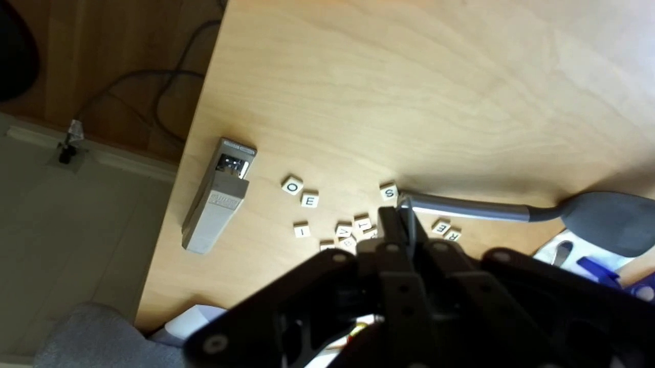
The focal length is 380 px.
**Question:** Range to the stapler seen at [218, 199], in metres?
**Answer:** The depth is 0.357 m.

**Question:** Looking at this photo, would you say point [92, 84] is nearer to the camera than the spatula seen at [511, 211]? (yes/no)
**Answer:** no

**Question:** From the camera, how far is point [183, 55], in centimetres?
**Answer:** About 110.2 cm.

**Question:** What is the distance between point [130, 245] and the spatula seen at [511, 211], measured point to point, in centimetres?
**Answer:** About 105.0 cm, straight-line.

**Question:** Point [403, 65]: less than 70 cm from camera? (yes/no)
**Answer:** yes

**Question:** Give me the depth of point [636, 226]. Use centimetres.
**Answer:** Maybe 45.9 cm.

